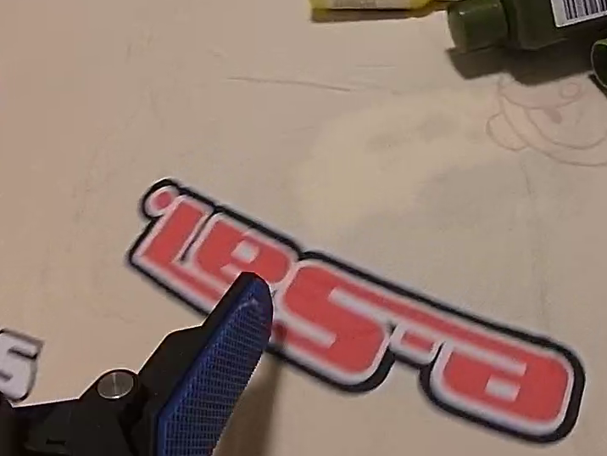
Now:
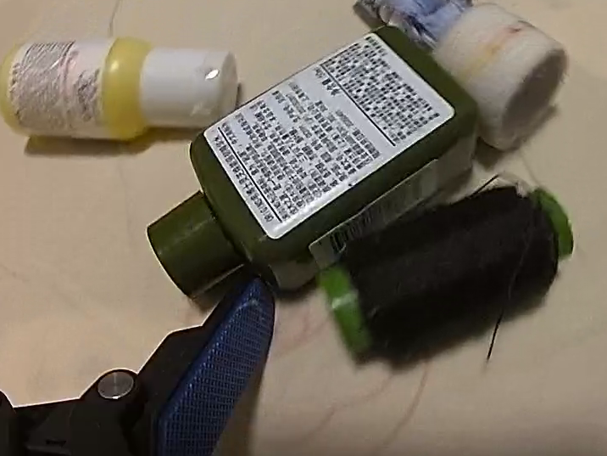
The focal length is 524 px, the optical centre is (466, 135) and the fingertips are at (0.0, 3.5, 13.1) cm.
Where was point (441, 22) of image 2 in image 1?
out of view
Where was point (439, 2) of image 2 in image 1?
out of view
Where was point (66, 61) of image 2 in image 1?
out of view
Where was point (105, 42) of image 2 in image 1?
out of view
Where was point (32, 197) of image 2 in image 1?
[336, 43]
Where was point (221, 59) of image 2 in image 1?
out of view
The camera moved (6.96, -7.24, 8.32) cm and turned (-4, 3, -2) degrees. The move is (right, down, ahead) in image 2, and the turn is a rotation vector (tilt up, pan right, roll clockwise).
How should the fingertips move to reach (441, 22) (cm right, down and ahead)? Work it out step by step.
Match in image 1: out of view, so can't triangulate
Estimated depth ≈ 14.0 cm
Right of the camera = (x - centre x) × depth / focal length = (441 - 466) × 14.0 / 524 = -0.7 cm
Down from the camera = (y - centre y) × depth / focal length = (22 - 135) × 14.0 / 524 = -3.0 cm
Offset = (right, down, depth) - fingertips = (-0.7, -3.0, 14.0) - (0.0, 3.5, 13.1) = (-0.7, -6.5, 0.9) cm
Would the fingertips close on that exact spot? no
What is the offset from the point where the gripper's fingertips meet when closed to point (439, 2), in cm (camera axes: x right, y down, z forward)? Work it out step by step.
Match in image 1: out of view, so can't triangulate
Estimated depth ≈ 14.9 cm
Right of the camera = (x - centre x) × depth / focal length = (439 - 466) × 14.9 / 524 = -0.8 cm
Down from the camera = (y - centre y) × depth / focal length = (2 - 135) × 14.9 / 524 = -3.8 cm
Offset = (right, down, depth) - fingertips = (-0.8, -3.8, 14.9) - (0.0, 3.5, 13.1) = (-0.8, -7.3, 1.8) cm
Would the fingertips close on that exact spot? no
